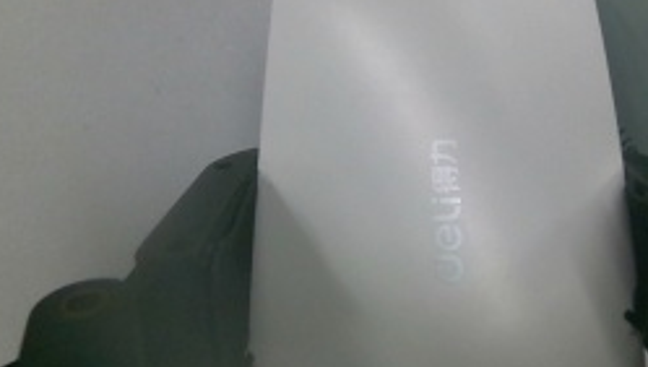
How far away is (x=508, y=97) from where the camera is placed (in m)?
0.086

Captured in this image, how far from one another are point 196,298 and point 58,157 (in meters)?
0.107

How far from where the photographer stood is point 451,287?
8.0cm

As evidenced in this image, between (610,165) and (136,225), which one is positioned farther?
(136,225)

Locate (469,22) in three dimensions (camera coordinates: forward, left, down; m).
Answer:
(0.089, -0.024, -0.026)

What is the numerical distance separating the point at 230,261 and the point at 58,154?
0.104 meters

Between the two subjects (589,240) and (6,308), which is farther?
(6,308)

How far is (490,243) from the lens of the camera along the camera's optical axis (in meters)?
0.081

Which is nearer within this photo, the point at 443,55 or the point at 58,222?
the point at 443,55

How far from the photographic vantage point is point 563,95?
8.6 centimetres

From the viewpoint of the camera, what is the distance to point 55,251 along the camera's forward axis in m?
0.152

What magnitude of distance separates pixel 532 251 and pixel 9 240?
0.133 metres

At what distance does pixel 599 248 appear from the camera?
80 mm

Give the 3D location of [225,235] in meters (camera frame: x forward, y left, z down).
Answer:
(0.077, 0.013, 0.007)

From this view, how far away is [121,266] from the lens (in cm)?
14.9

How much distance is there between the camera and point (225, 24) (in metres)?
0.170

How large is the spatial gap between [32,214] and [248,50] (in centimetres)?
7.2
